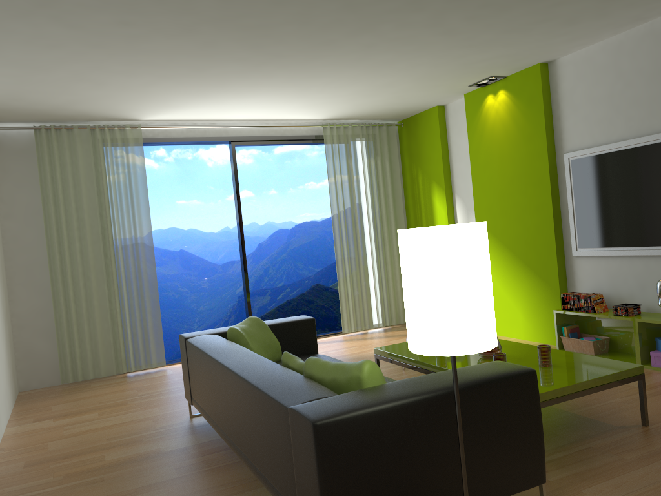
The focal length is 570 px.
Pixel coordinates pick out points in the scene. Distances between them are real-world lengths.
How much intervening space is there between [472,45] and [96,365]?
184 inches

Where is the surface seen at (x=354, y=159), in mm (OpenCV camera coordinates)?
(299, -1098, 7081)

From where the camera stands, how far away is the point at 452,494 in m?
2.15

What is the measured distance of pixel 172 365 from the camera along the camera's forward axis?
6239mm

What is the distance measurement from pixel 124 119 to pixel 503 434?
5.05 meters

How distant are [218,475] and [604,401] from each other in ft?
8.12

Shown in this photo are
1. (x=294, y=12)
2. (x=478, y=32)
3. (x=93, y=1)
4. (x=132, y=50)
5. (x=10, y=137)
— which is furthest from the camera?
(x=10, y=137)

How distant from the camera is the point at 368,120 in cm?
722

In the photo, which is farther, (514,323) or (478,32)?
(514,323)

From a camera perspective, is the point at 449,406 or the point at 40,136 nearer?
the point at 449,406

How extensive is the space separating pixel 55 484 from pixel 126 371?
281cm

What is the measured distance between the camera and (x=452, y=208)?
6773 mm

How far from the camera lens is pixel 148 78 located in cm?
459

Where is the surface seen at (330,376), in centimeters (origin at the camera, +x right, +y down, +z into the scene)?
(0, 56, 247)

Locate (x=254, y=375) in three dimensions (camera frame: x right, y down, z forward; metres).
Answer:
(-0.36, 0.60, 2.71)

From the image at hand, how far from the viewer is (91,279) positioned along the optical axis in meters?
5.80

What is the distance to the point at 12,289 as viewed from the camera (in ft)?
18.5

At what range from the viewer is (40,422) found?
4.49 m

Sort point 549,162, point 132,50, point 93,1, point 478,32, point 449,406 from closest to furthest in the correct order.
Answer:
point 449,406 < point 93,1 < point 132,50 < point 478,32 < point 549,162

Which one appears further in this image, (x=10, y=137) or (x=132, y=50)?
(x=10, y=137)

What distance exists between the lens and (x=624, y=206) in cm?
469

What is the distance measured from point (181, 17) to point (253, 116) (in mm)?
2913

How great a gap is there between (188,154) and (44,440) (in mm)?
9214
